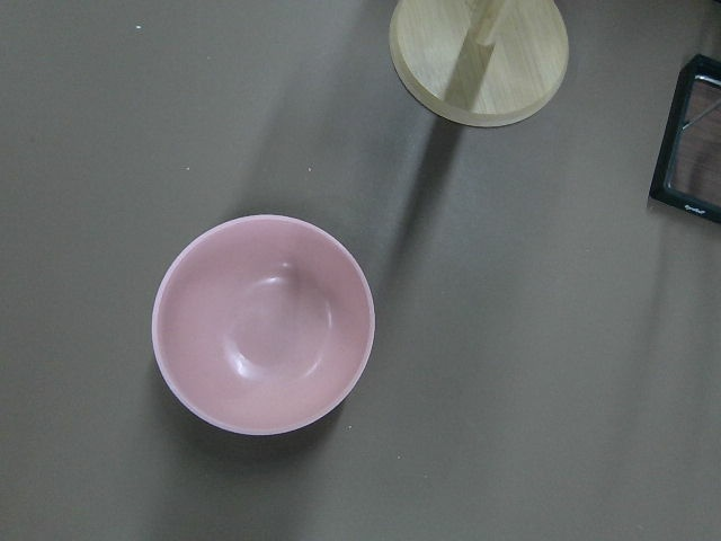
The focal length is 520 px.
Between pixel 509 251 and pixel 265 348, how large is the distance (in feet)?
0.65

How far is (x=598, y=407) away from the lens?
14.91 inches

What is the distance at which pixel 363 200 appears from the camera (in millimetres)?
402

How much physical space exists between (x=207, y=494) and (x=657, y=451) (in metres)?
0.32

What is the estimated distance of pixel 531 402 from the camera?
1.234 feet

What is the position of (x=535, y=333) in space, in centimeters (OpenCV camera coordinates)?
(12.9, 4.8, 38.8)

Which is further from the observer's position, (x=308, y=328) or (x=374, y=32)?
(x=374, y=32)

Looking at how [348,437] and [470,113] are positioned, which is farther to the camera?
[470,113]

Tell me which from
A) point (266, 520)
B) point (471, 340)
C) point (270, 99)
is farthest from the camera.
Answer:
point (270, 99)

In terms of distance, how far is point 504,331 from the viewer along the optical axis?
38.7cm

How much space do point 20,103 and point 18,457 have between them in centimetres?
26.0

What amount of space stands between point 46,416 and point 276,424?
16.2 cm

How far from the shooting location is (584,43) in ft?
1.47

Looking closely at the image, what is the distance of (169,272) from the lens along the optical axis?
1.054 ft

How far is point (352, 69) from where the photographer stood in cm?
42.6

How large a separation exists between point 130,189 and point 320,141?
0.485 feet

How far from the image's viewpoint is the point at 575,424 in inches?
14.75

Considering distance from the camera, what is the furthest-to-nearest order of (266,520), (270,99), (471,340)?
(270,99), (471,340), (266,520)

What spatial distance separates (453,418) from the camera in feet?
1.22

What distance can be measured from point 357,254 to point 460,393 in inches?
4.98

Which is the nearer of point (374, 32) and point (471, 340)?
point (471, 340)

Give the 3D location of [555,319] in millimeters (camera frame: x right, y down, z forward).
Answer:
(146, 38, 391)

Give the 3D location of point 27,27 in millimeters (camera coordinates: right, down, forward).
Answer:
(-266, -192, 412)
